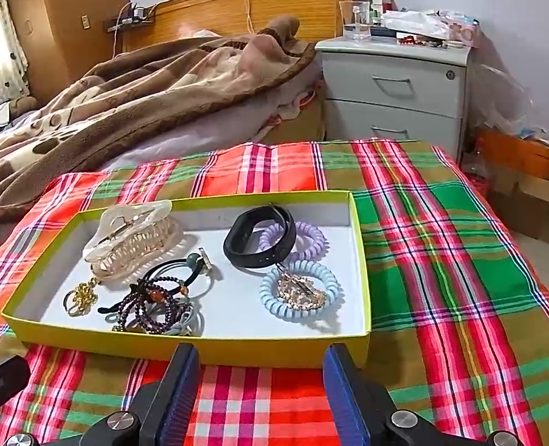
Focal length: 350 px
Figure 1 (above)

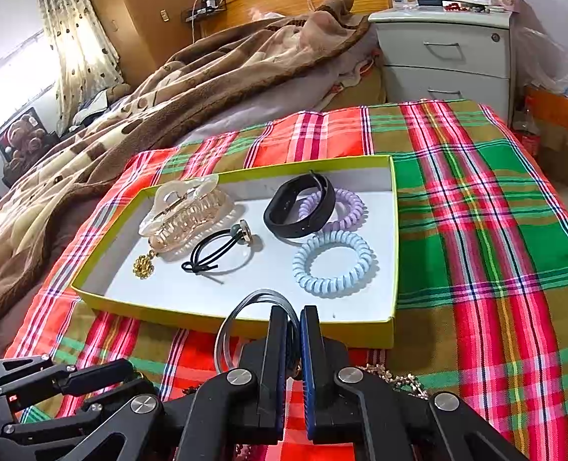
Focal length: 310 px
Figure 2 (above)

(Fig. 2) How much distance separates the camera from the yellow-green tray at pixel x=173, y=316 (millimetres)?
189
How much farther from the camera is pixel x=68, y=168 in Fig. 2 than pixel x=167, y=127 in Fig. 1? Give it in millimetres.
150
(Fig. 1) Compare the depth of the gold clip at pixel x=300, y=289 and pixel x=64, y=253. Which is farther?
pixel x=64, y=253
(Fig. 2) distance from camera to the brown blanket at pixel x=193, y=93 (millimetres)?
639
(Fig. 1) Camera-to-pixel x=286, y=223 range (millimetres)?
277
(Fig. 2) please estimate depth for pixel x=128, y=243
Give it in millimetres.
313
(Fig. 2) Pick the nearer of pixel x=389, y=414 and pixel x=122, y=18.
pixel x=389, y=414
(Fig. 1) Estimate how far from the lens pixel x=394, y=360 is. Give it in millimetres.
196
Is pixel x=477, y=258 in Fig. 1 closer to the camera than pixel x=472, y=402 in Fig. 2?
No
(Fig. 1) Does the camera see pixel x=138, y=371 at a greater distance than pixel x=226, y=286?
No
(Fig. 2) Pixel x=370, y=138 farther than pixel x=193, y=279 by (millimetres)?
74
